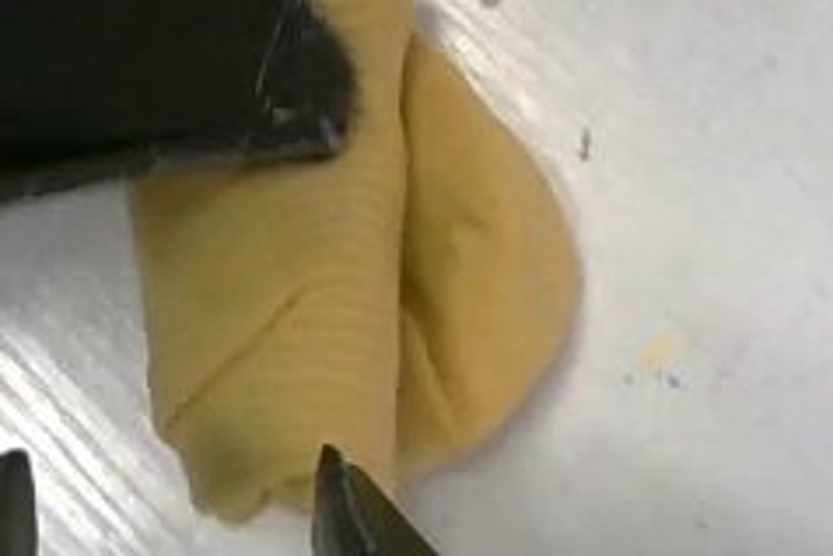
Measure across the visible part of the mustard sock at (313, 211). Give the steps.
True size ≈ 5.4 cm
Edge pixels: (146, 295), (496, 120)
Size in pixels = √((496 - 146)² + (295 - 120)²) = 391 px
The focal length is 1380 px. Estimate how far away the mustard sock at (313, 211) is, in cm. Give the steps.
Distance = focal length · true size / size in pixels = 1380 · 5.4 / 391 = 19.1 cm
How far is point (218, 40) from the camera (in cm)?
16.2
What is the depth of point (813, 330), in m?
0.19
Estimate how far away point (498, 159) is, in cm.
18.9
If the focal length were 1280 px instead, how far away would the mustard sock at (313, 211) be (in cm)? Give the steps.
Distance = focal length · true size / size in pixels = 1280 · 5.4 / 391 = 17.7 cm
